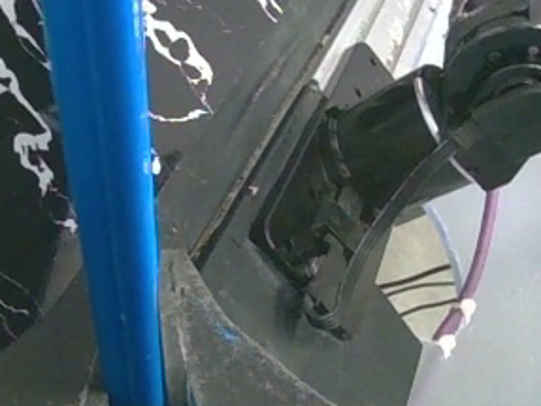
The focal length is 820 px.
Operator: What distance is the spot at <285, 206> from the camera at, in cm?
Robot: 38.2 centimeters
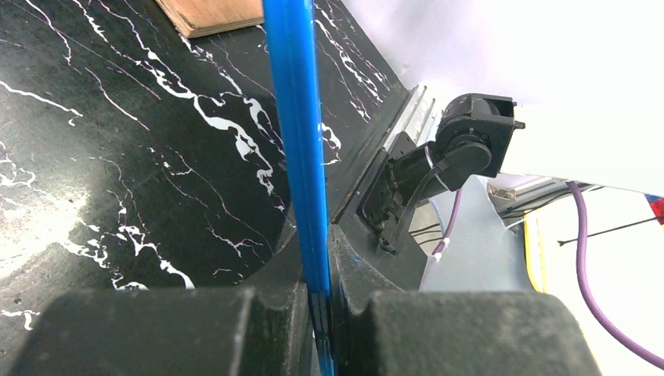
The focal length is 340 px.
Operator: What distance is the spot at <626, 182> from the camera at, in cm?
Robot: 31.0 centimeters
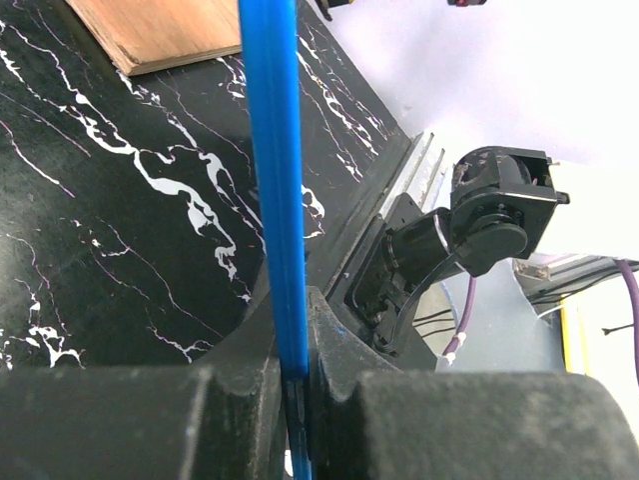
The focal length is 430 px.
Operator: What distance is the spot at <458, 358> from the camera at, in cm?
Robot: 44.2 centimeters
